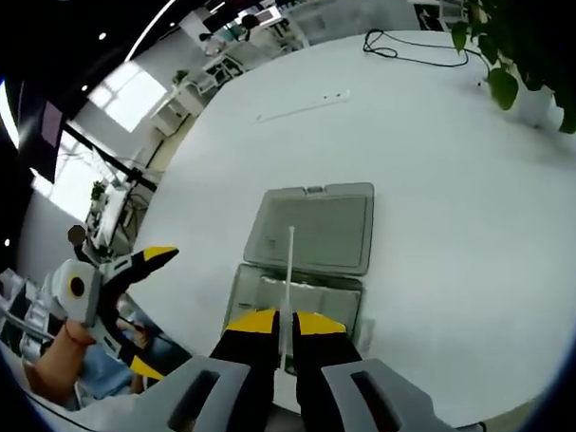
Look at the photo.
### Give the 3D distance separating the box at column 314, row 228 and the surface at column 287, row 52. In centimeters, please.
216.1 cm

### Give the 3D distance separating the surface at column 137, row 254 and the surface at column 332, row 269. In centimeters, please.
24.4 cm

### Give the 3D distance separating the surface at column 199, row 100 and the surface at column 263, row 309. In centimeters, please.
383.4 cm

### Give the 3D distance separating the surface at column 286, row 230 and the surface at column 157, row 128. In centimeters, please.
524.5 cm

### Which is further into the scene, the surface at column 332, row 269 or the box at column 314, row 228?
The box at column 314, row 228

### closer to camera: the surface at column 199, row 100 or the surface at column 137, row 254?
The surface at column 137, row 254

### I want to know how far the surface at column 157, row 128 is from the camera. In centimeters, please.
383.7 cm

